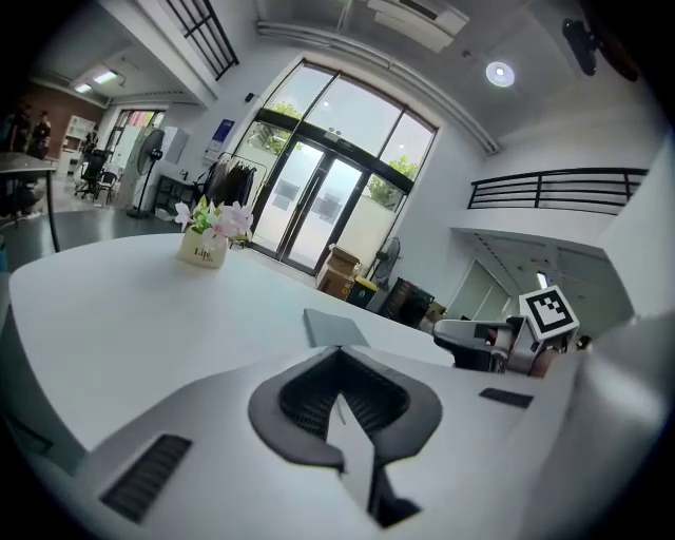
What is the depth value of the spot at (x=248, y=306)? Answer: 310 mm
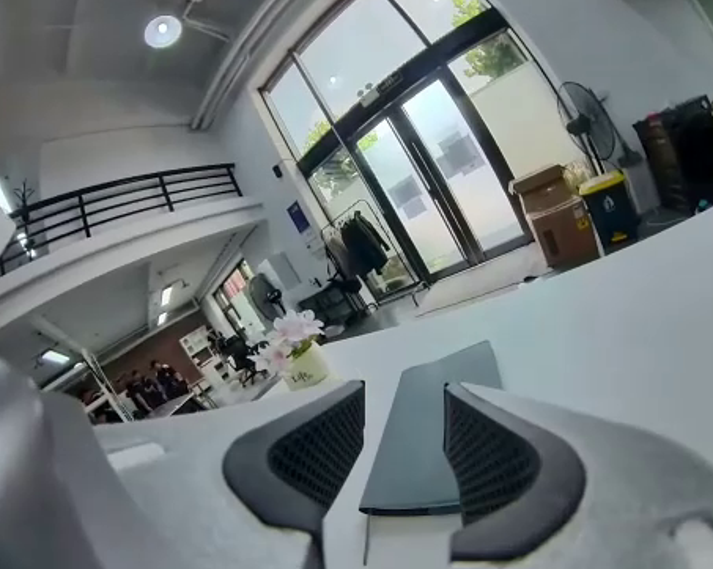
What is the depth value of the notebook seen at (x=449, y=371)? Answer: 317 mm
